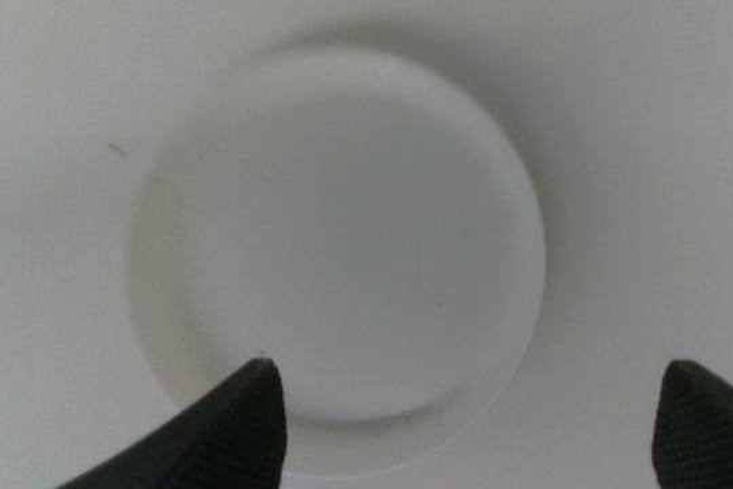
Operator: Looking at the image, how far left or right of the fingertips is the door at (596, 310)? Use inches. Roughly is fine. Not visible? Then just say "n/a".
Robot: n/a
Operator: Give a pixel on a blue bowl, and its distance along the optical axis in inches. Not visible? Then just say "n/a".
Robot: n/a
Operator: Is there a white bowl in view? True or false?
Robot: true
